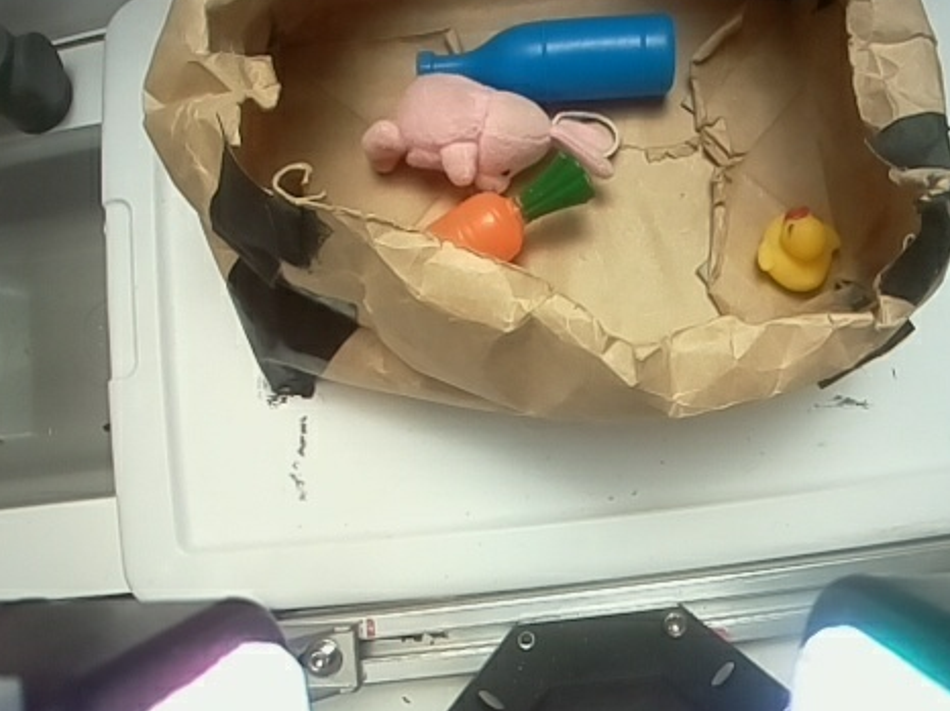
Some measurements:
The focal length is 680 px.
The brown paper bag is at a depth of 300 mm.
Side to side, the width of the yellow duck is about 32 mm.
From one end to the other, the blue plastic bottle is roughly 109 mm.
A gripper closing on the blue plastic bottle needs an opening of about 33 mm.
The z-distance from the camera to the pink plush toy is 266 mm.
